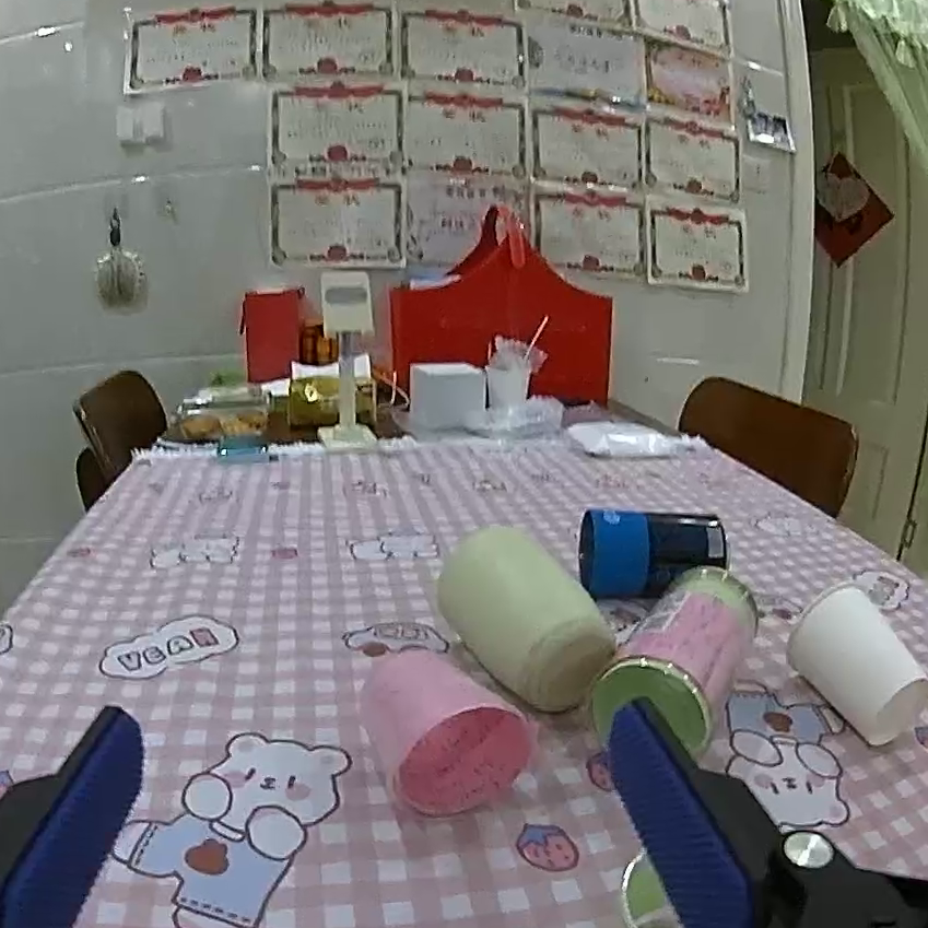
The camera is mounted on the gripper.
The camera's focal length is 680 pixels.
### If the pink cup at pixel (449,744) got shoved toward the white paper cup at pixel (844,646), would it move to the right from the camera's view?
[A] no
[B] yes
B

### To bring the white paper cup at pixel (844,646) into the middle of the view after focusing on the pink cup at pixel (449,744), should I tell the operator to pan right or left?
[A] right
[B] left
A

